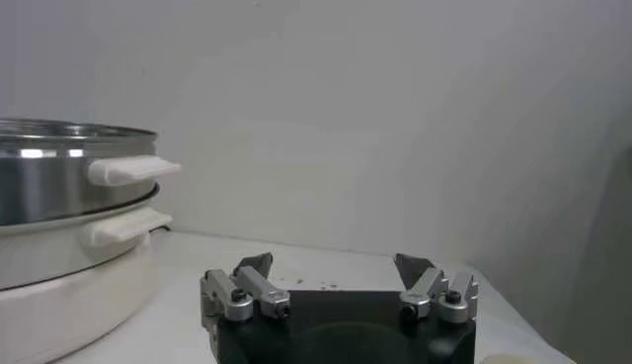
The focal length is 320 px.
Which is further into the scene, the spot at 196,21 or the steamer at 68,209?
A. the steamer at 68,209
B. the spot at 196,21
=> B. the spot at 196,21
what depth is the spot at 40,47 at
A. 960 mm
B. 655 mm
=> B. 655 mm
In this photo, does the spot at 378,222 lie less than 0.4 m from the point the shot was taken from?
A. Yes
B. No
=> B. No
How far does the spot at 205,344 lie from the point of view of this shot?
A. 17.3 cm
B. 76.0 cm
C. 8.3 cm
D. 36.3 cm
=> D. 36.3 cm
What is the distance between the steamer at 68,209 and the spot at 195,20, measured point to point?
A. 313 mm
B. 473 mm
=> B. 473 mm
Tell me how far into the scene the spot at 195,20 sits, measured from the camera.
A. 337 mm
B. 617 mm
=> B. 617 mm
